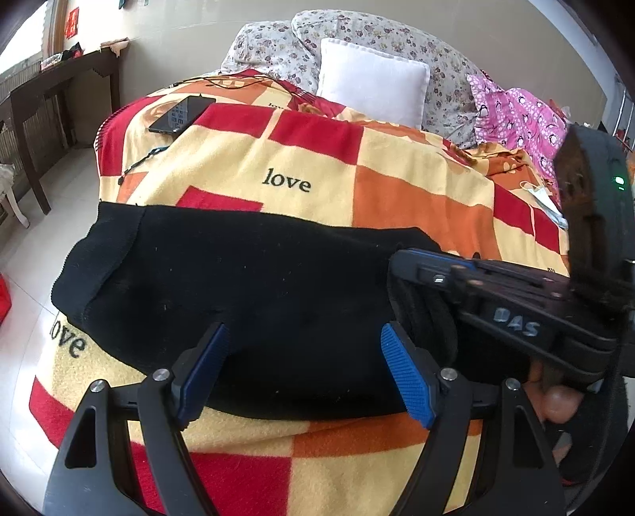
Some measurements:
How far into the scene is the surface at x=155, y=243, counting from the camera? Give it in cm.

Around 15.5 centimetres.

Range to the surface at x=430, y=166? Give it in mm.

Around 298 millimetres.

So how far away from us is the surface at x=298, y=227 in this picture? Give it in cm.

Around 18.5 centimetres.

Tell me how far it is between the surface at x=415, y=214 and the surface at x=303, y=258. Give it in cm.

Around 17.4 centimetres.

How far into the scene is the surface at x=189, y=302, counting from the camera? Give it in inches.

Around 5.5 inches.

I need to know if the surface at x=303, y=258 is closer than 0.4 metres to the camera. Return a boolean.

True

